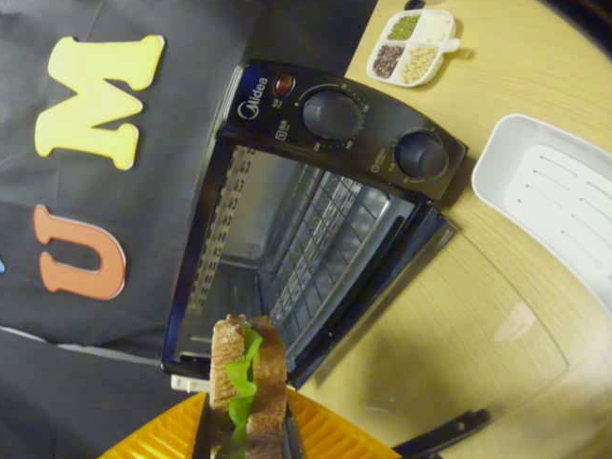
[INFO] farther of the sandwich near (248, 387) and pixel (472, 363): pixel (472, 363)
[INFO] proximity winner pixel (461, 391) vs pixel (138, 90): pixel (461, 391)
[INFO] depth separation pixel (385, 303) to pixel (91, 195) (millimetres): 316
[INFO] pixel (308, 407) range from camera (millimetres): 109
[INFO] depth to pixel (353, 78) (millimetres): 460
